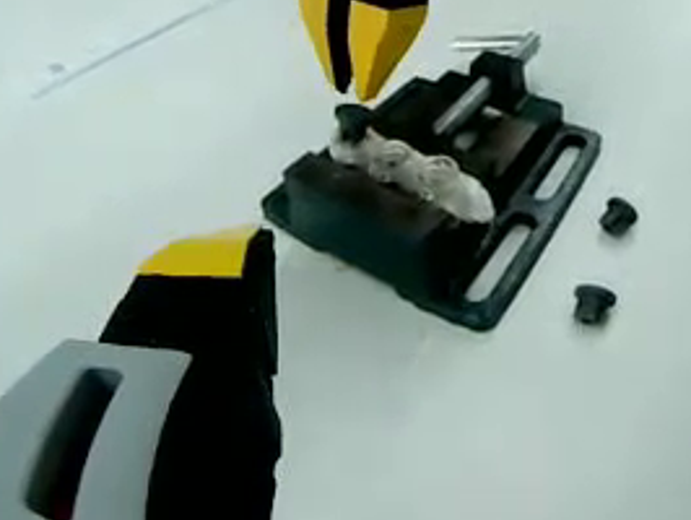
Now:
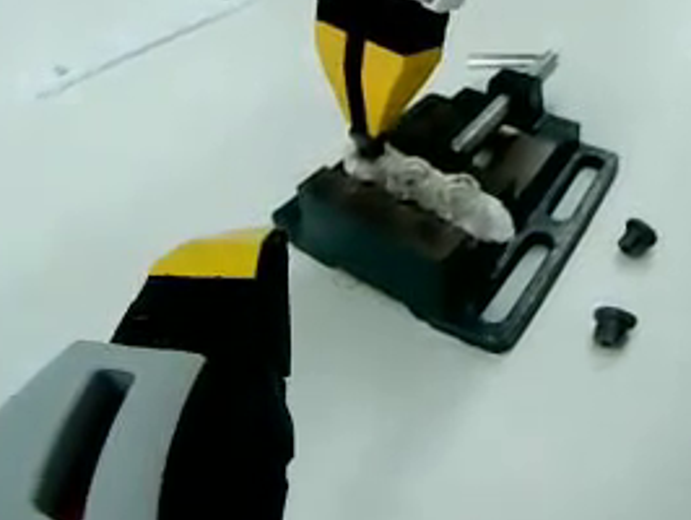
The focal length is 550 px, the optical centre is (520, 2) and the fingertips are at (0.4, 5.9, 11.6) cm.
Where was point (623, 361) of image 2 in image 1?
[605, 340]
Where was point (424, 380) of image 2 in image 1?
[409, 362]
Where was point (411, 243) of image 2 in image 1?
[394, 224]
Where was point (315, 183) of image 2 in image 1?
[301, 168]
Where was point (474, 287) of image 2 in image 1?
[457, 266]
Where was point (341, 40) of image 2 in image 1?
[324, 0]
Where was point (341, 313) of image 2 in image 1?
[328, 294]
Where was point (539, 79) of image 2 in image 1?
[520, 60]
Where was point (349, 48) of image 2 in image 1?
[332, 8]
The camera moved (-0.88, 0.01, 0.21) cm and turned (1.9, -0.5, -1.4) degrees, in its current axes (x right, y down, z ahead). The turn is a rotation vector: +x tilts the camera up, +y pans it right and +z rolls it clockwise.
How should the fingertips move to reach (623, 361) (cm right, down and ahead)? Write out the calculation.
Same point in image 1: (605, 340)
Lens distortion: too large to triangulate
Depth by eye: about 19.3 cm
Right of the camera: about 4.4 cm
Down from the camera: about 15.1 cm
From the fingertips = (right, down, depth) - fingertips = (4.4, 15.1, 19.3) - (0.4, 5.9, 11.6) = (4.0, 9.2, 7.7) cm
Between the fingers? no
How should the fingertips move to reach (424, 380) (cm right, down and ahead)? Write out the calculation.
Same point in image 1: (409, 362)
Lens distortion: too large to triangulate
Depth by eye: about 17.9 cm
Right of the camera: about -3.8 cm
Down from the camera: about 15.1 cm
From the fingertips = (right, down, depth) - fingertips = (-3.8, 15.1, 17.9) - (0.4, 5.9, 11.6) = (-4.2, 9.2, 6.3) cm
Between the fingers? no
